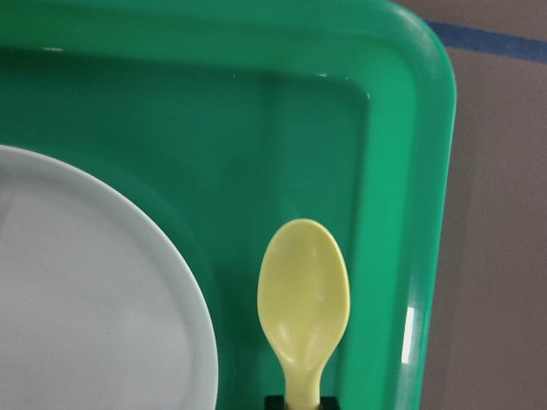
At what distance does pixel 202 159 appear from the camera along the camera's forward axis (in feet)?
0.568

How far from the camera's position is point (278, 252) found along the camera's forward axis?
0.152 metres

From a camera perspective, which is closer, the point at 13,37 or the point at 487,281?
the point at 13,37

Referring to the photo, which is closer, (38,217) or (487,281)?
(38,217)

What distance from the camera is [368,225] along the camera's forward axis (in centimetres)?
17.7

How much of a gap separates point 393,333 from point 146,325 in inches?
4.12

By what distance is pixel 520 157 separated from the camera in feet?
0.614

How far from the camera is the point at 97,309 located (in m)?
0.168

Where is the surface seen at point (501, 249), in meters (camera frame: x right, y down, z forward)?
(0.110, 0.021, 0.192)

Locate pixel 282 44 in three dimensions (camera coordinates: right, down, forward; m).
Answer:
(0.003, -0.063, 0.155)

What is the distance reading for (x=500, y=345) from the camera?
198mm

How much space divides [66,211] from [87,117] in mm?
40

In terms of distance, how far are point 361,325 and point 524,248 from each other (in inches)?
3.54

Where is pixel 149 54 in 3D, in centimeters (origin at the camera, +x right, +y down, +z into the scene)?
(-5.1, -6.3, 16.3)

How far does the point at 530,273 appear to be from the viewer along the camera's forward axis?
0.195m

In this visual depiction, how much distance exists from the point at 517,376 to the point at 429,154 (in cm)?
13.3

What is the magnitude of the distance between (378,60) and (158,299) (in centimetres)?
13.3

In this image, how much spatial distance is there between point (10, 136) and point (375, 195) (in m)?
0.157

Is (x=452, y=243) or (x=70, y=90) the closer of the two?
(x=70, y=90)

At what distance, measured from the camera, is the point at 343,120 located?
17.6 centimetres

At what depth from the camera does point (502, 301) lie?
0.196m
